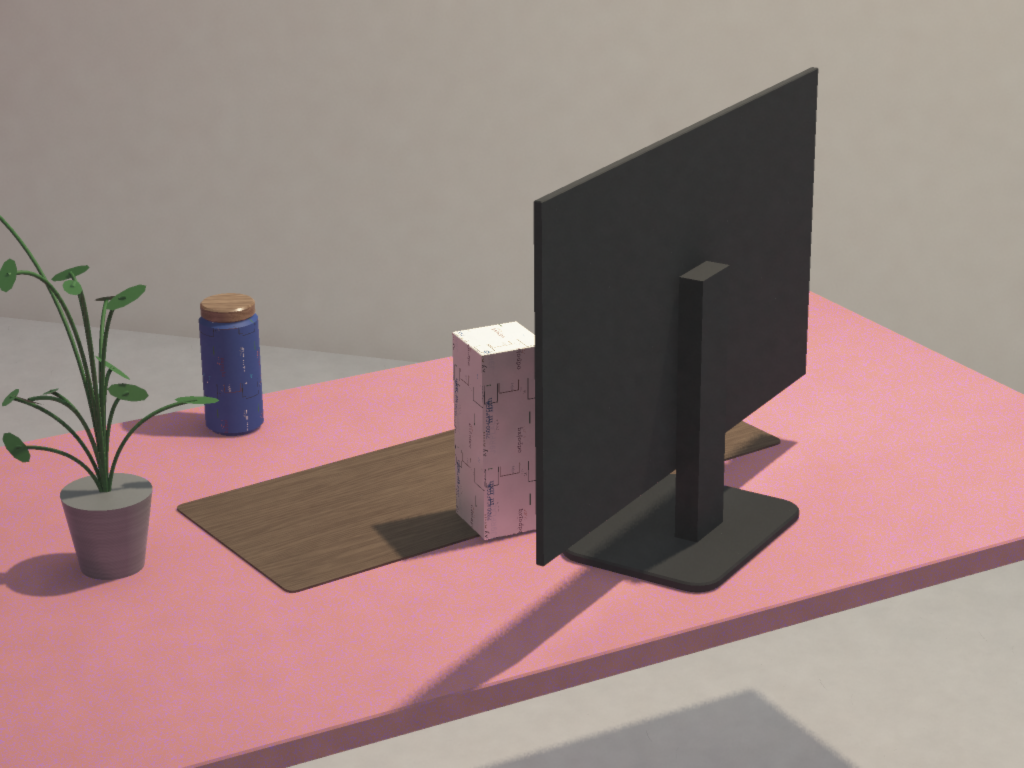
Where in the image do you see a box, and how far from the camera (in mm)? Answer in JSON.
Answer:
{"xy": [495, 428], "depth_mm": 2154}

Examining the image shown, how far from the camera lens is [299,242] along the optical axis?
4910mm

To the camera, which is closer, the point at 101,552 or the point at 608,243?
the point at 608,243

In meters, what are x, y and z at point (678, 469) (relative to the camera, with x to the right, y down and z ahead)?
(0.162, 0.083, 2.150)

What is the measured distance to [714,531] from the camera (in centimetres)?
218.9

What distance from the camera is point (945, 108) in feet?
14.28

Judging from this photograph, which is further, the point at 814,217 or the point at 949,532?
the point at 814,217

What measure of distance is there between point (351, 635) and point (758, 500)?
1.565ft

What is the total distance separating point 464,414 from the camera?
2.19 m

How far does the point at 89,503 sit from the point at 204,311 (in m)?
0.37

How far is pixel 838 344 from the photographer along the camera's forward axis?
270.0 centimetres

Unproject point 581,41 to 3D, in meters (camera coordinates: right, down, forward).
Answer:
(0.142, -0.702, 4.538)

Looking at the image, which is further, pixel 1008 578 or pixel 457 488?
pixel 1008 578

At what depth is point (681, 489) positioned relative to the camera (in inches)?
84.85

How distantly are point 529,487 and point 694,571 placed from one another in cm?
19.4

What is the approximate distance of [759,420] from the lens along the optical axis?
2.48 meters

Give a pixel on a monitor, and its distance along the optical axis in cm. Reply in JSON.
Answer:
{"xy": [671, 340], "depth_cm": 209.3}

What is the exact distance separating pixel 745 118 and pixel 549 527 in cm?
46.7

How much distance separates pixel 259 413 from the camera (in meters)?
2.46
